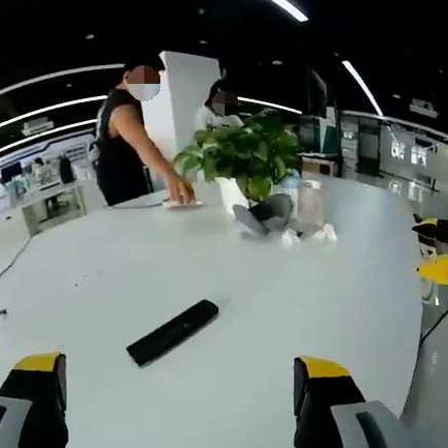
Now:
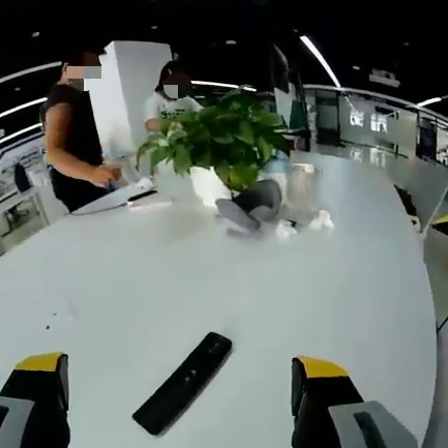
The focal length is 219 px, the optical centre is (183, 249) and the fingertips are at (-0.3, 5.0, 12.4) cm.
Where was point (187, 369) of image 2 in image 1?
[180, 322]
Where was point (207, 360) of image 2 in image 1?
[197, 318]
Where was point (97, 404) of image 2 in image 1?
[102, 339]
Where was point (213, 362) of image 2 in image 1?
[201, 320]
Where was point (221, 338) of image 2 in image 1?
[211, 305]
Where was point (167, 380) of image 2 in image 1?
[162, 326]
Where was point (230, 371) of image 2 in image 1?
[214, 330]
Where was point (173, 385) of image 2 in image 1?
[167, 330]
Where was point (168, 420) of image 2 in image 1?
[155, 355]
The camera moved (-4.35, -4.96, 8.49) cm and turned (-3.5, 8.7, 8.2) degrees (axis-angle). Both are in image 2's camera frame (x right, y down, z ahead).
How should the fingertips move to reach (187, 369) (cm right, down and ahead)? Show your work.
In image 1: (180, 322)
Lens distortion: too large to triangulate
Depth by eye: about 22.9 cm
Right of the camera: about 0.5 cm
Down from the camera: about 14.2 cm
From the fingertips = (right, down, depth) - fingertips = (0.5, 14.2, 22.9) - (-0.3, 5.0, 12.4) = (0.8, 9.2, 10.5) cm
If I closed now, would that point be between the fingertips? no
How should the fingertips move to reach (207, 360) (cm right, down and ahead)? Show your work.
In image 1: (197, 318)
Lens distortion: too large to triangulate
Depth by eye: about 23.5 cm
Right of the camera: about 2.8 cm
Down from the camera: about 13.2 cm
From the fingertips = (right, down, depth) - fingertips = (2.8, 13.2, 23.5) - (-0.3, 5.0, 12.4) = (3.1, 8.2, 11.1) cm
If I closed now, would that point be between the fingertips? no
